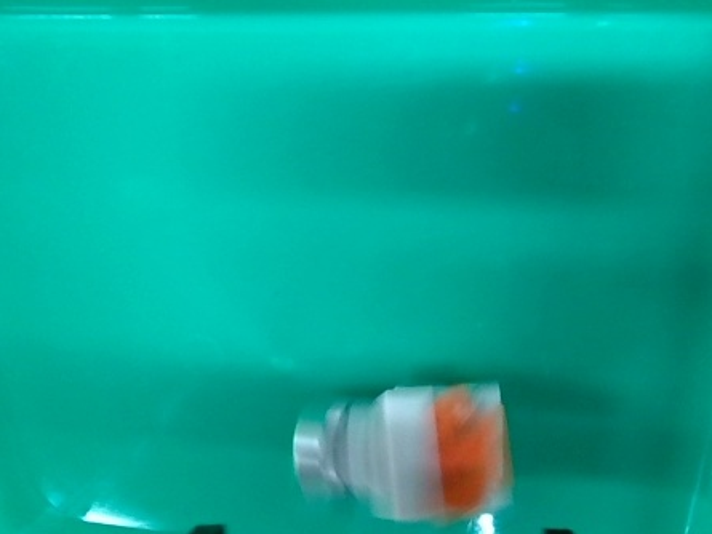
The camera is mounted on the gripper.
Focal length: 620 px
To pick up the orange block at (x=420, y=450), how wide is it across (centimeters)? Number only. 4.5
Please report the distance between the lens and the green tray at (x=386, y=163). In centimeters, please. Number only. 18.0
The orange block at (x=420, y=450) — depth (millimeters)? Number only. 200
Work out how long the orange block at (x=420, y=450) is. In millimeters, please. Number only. 79
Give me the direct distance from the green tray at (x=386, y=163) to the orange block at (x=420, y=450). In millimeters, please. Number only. 90
